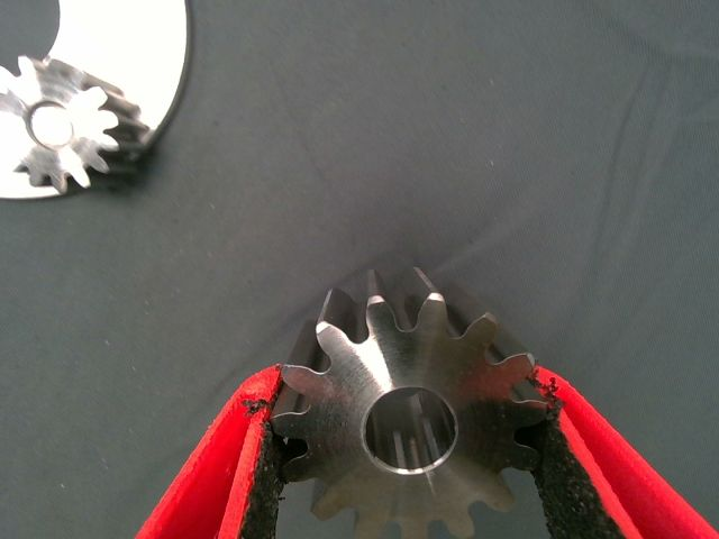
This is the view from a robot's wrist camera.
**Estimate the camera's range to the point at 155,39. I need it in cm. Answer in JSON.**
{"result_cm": 16.2}

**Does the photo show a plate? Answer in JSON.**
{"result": true}

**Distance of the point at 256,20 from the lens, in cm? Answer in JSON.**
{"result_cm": 17.1}

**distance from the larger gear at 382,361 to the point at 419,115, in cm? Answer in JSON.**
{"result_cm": 14.0}

